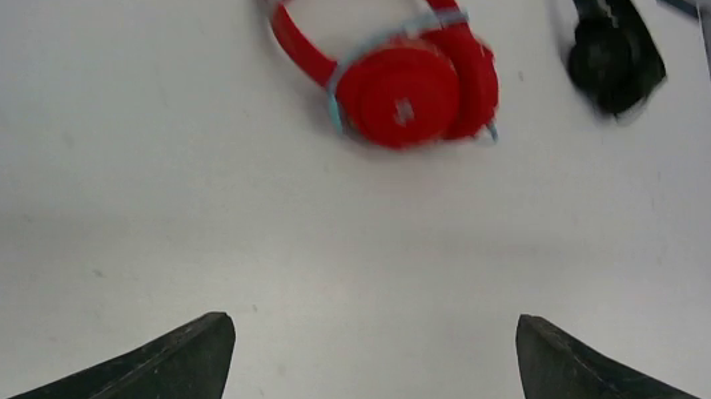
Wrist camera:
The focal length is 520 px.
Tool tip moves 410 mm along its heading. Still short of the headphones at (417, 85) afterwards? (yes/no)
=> No
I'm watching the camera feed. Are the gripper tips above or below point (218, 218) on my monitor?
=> Below
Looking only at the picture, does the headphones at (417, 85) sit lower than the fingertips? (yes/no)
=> No
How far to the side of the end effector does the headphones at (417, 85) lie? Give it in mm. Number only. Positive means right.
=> +22
